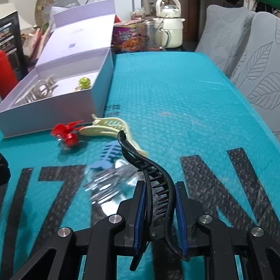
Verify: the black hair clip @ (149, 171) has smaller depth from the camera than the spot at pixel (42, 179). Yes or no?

Yes.

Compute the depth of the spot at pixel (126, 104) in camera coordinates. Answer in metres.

Roughly 0.284 metres.

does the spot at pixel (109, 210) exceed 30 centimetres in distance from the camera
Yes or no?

No.

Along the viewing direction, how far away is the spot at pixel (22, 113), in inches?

Estimated at 9.2 inches.

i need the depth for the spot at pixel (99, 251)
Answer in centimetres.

Somewhere near 5.4 centimetres.

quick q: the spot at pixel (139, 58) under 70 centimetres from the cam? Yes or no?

Yes.

